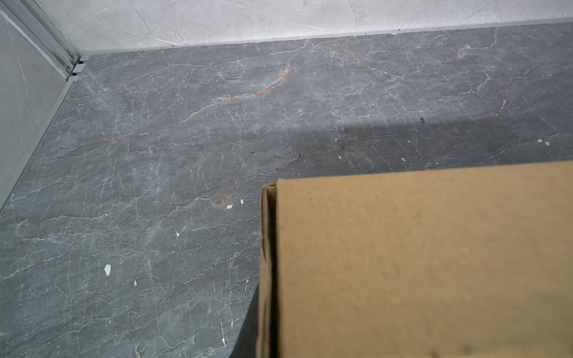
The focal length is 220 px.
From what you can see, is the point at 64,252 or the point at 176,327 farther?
the point at 64,252

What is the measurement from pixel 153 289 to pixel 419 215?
235 millimetres

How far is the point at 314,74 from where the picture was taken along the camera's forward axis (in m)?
0.32

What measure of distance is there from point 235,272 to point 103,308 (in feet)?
0.40

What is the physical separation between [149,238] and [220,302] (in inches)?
3.87

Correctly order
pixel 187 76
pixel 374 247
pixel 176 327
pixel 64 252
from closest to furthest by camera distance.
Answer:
pixel 374 247 → pixel 176 327 → pixel 64 252 → pixel 187 76

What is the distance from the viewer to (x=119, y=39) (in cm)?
37.3

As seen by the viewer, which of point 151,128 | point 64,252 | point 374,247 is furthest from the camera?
point 151,128

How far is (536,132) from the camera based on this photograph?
0.27 m

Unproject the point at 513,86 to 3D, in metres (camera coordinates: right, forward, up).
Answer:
(0.306, 0.304, 0.117)

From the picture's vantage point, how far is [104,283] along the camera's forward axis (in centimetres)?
21.2

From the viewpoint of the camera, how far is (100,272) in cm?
21.7

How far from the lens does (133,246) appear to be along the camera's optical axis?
22.6 cm

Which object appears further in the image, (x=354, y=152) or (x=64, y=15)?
(x=64, y=15)

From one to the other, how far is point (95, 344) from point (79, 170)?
18.5cm

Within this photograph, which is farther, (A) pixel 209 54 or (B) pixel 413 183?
(A) pixel 209 54

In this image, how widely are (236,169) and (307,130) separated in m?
0.10

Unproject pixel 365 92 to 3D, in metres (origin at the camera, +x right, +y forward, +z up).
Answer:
(0.109, 0.306, 0.112)

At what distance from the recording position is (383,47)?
34.4 cm

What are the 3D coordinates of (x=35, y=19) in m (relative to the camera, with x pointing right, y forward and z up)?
(-0.397, 0.327, 0.235)

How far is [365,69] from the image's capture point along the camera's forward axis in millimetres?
324

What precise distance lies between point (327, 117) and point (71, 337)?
1.090 feet

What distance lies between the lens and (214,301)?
204mm
